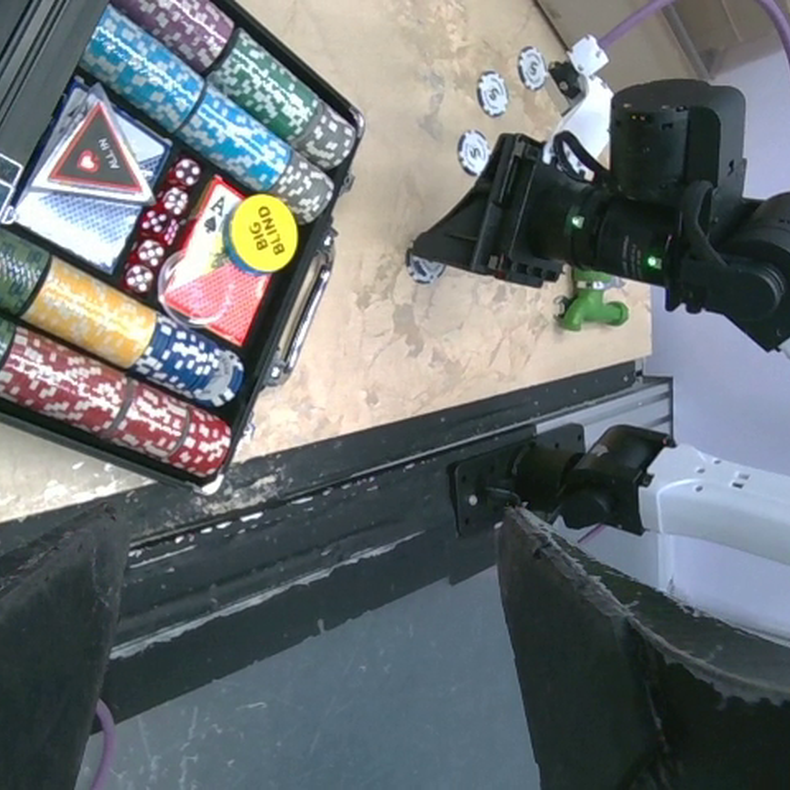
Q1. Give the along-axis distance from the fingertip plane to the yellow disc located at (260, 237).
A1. Close to 12.2 inches.

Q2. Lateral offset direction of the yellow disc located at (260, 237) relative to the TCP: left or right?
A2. The answer is left.

